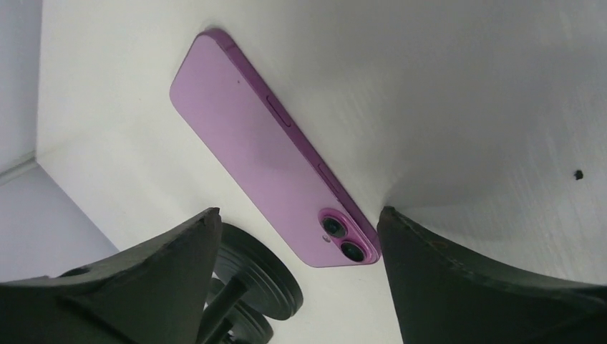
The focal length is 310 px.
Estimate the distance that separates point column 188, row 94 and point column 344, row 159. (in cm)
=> 9.7 cm
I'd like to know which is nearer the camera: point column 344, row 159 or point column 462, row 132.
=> point column 462, row 132
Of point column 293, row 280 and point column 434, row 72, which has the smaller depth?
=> point column 434, row 72
